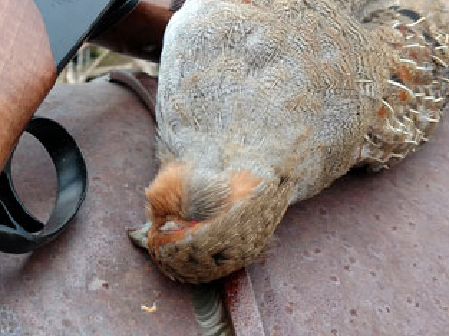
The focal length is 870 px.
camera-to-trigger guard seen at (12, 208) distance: 40 centimetres.
